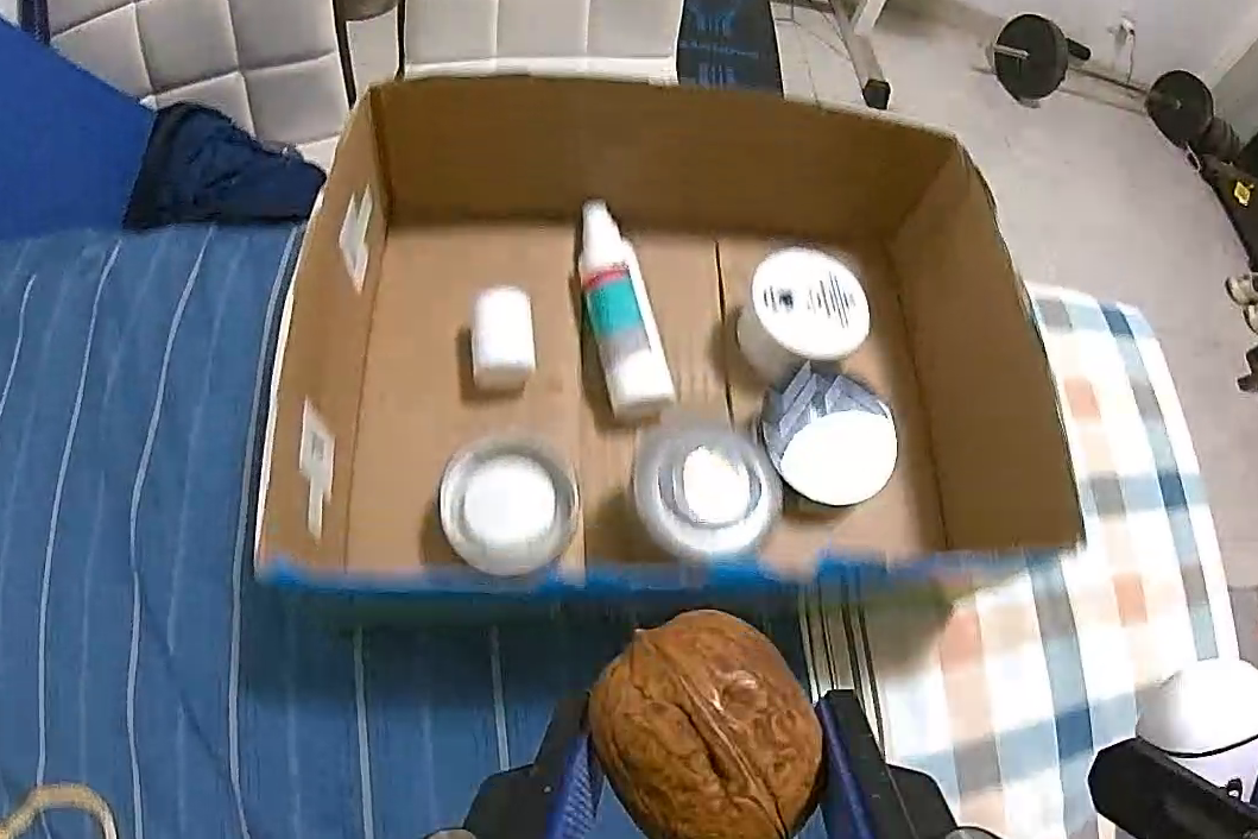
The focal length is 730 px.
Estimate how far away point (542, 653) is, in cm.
31.7
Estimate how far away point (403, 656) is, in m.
0.302
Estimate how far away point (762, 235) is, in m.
0.417
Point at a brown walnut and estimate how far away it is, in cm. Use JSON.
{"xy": [708, 754], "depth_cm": 9.3}
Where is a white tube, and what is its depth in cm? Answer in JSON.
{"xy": [623, 311], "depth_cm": 35.0}
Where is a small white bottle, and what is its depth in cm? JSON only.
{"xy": [504, 338], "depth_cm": 32.8}
